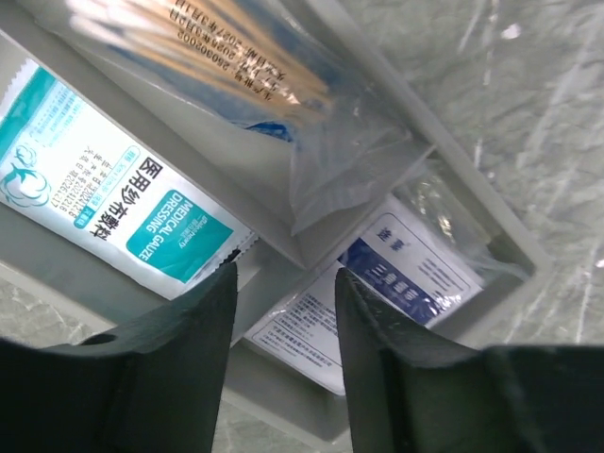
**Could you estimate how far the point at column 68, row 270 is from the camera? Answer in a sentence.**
I'd estimate 0.148 meters.

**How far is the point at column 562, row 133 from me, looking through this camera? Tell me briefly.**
Depth: 0.172 meters.

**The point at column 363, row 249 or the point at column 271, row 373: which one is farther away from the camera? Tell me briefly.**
The point at column 271, row 373, I'd say.

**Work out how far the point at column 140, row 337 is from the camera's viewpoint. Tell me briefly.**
Estimated at 0.077 meters.

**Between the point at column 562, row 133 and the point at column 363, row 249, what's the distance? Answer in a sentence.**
I get 0.113 meters.

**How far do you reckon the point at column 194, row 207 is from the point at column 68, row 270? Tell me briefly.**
Approximately 0.056 meters.

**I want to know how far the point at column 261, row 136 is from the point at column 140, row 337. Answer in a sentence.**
I get 0.102 meters.

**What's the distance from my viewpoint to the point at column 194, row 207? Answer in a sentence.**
It's roughly 0.155 meters from the lens.

